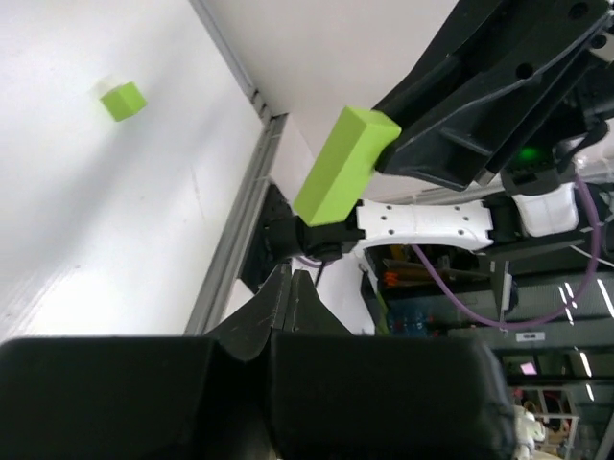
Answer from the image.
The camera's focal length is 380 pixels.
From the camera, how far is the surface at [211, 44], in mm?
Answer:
About 547mm.
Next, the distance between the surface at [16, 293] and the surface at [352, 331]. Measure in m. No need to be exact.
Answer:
About 0.70m.
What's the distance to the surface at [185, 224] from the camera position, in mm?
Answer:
About 435mm.
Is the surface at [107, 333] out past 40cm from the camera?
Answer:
No.
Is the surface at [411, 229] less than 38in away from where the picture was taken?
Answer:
Yes.
